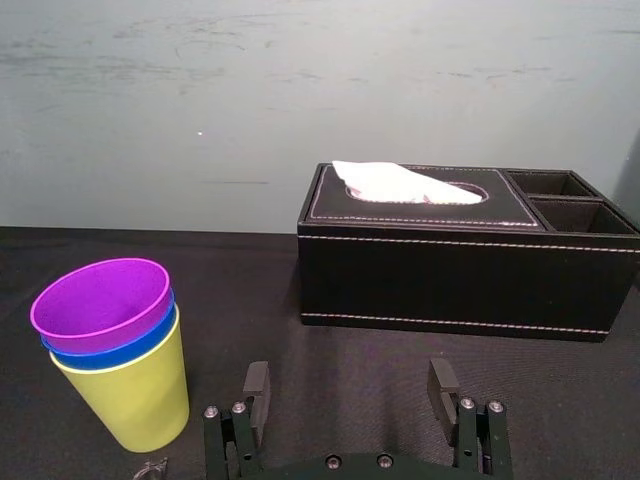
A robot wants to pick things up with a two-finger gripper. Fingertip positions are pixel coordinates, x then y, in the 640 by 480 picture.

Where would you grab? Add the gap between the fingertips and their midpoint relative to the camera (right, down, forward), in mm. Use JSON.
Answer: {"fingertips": [[27, 371], [196, 304]], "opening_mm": 85, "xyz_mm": [-110, 48, 212]}

